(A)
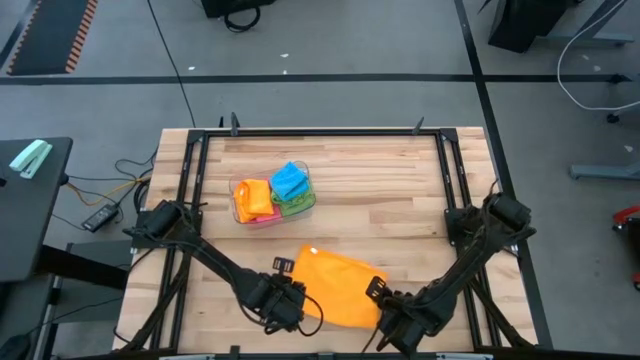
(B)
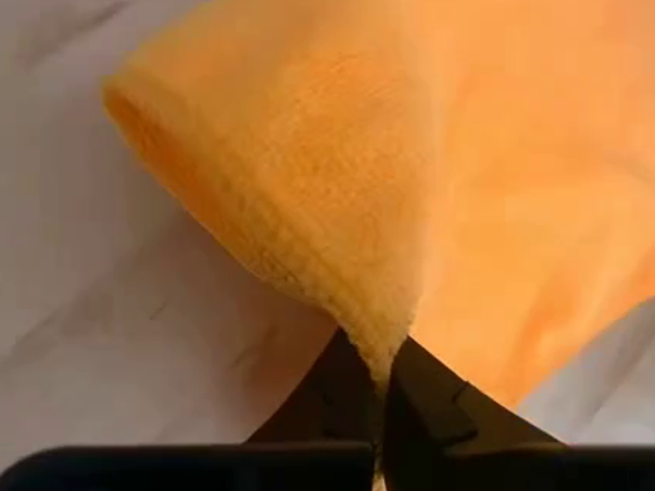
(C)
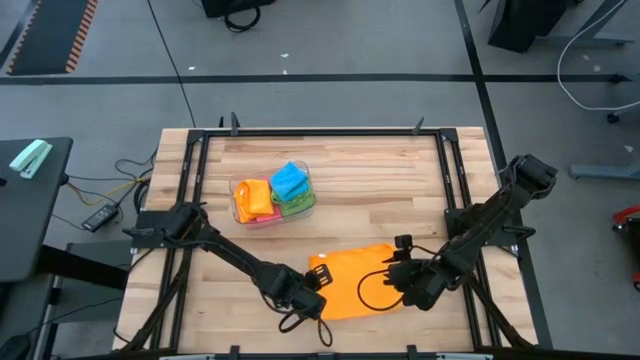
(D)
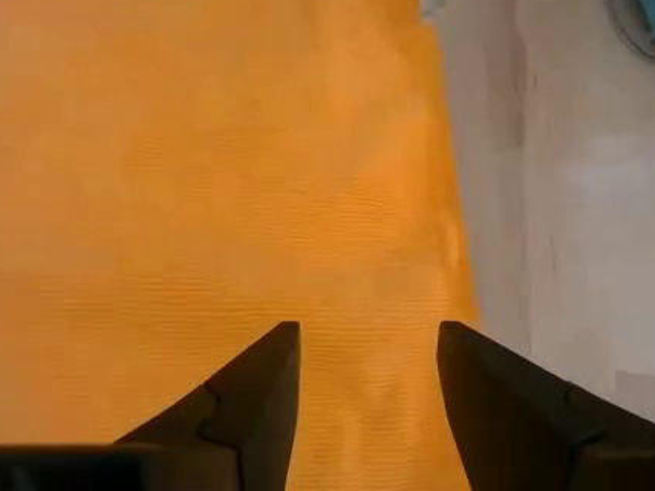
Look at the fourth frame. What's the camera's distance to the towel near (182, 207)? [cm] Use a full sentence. The camera's distance to the towel near (182, 207) comes out to 18.9 cm.
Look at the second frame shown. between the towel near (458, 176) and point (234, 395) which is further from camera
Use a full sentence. Of the towel near (458, 176) and point (234, 395), the one sitting further away is the towel near (458, 176).
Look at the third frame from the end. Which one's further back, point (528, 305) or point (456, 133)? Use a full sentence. Checking point (528, 305) against point (456, 133), the farther from the camera turns out to be point (528, 305).
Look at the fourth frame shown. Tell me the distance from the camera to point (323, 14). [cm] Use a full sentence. The photo places point (323, 14) at a depth of 23.6 cm.
